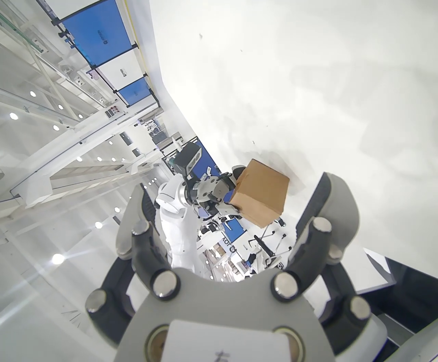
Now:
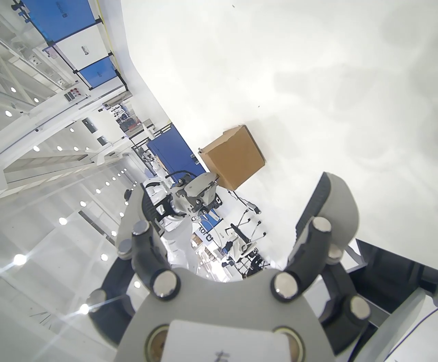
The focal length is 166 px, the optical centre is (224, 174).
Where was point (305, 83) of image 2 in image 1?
[298, 107]
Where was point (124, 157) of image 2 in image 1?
[155, 167]
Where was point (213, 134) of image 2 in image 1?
[232, 147]
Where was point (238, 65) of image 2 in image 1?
[247, 92]
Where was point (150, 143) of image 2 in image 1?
[178, 154]
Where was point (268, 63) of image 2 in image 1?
[269, 92]
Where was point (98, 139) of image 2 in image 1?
[133, 151]
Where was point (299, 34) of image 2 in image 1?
[289, 71]
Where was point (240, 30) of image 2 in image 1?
[246, 67]
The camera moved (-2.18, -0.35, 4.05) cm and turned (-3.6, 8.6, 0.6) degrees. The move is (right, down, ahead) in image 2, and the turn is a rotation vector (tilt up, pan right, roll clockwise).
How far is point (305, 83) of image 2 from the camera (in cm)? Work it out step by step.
Match in image 1: (298, 107)
Lens distortion: small
With the camera's turn undone = (298, 107) rotated by (3.6, -8.6, -0.6) degrees = (271, 98)
Parallax in x = 271 - 305 = -34 px
Pixels from centre = 271 - 224 = 47 px
Depth = (focal length * move right - pixels from centre * move ahead) / parallax = (166 * (-2.18) - 47 * 4.05) / (-34) = (-361.88 - 190.35) / (-34) = -552.23 / (-34) = 16.2 cm
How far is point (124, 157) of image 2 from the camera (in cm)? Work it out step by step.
Match in image 1: (155, 167)
Lens distortion: small
With the camera's turn undone = (155, 167) rotated by (3.6, -8.6, -0.6) degrees = (123, 156)
Parallax in x = 123 - 124 = -1 px, too small to triangulate
Depth ≈ 574.8 cm
